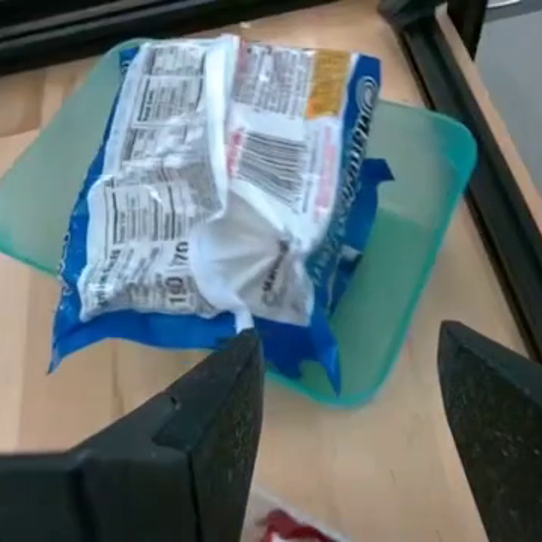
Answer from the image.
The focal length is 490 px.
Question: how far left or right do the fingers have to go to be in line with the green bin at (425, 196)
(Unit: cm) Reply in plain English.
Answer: Seen from the wrist camera, the green bin at (425, 196) is offset from the fingertips by 5.3 centimeters right.

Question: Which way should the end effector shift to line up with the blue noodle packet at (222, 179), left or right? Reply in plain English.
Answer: The lateral correction needed for the blue noodle packet at (222, 179) is to the left.

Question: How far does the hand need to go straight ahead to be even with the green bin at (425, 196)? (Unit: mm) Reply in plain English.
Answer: Looking down the gripper's axis, the fingertips are behind the green bin at (425, 196) by 159 millimeters.

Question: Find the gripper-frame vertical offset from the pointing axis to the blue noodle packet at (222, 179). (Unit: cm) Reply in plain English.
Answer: The gripper's vertical error to the blue noodle packet at (222, 179), expressed in its own frame, is 2.7 centimeters up.

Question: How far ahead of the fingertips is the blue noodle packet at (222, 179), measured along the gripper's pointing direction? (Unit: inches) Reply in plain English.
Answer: Along the tool axis, the blue noodle packet at (222, 179) sits beyond the tool tip by 2.6 inches.

